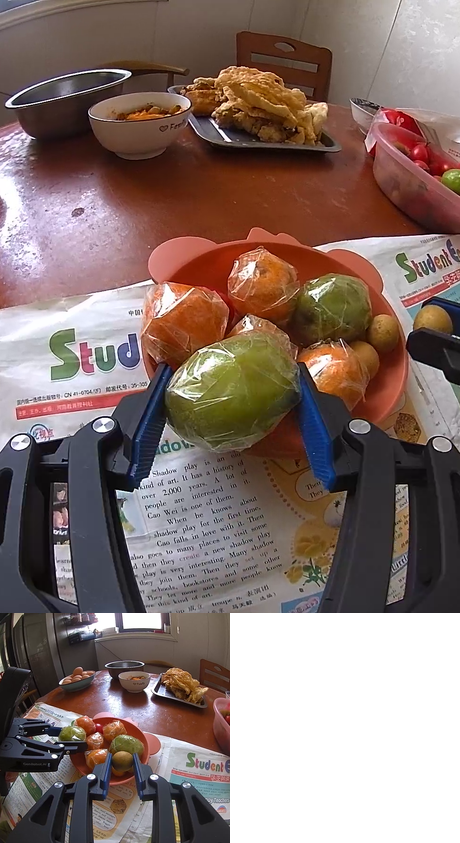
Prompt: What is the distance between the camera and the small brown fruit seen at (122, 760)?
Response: 11.4 centimeters.

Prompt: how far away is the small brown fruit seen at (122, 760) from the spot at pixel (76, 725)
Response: 12.4 centimeters.

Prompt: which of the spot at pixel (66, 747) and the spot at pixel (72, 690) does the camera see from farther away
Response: The spot at pixel (72, 690).

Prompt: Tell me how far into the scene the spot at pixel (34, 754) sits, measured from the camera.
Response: 9.3 centimeters.

